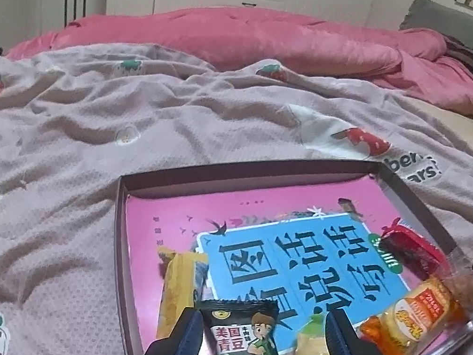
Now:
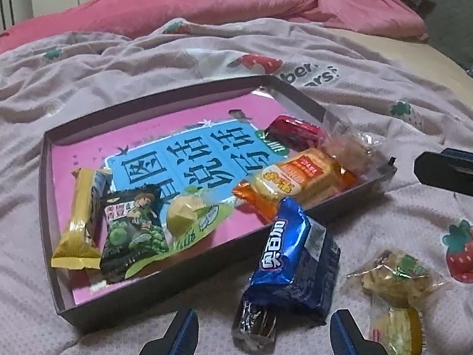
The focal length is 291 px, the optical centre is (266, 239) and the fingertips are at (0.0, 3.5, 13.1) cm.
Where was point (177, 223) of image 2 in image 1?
out of view
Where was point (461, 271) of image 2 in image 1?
out of view
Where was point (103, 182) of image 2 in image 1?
[202, 278]
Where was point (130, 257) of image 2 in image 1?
out of view
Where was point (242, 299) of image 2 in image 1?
out of view
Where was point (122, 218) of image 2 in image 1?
[242, 353]
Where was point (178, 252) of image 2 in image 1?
out of view
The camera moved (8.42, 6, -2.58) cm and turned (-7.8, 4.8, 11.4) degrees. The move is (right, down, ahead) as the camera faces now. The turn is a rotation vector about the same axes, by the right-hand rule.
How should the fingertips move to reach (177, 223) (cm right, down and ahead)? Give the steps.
Same point in image 1: out of view, so can't triangulate
Depth ≈ 18.9 cm
Right of the camera ≈ -6.0 cm
Down from the camera ≈ -1.1 cm
Offset = (right, down, depth) − fingertips = (-6.0, -1.1, 18.9) − (0.0, 3.5, 13.1) = (-6.0, -4.6, 5.8) cm
Would closing now pinch that exact spot? no
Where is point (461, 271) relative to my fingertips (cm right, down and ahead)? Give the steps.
Same point in image 1: out of view, so can't triangulate
Depth ≈ 21.9 cm
Right of the camera ≈ 17.7 cm
Down from the camera ≈ 2.9 cm
Offset = (right, down, depth) − fingertips = (17.7, 2.9, 21.9) − (0.0, 3.5, 13.1) = (17.7, -0.6, 8.8) cm
Would closing now pinch that exact spot? no
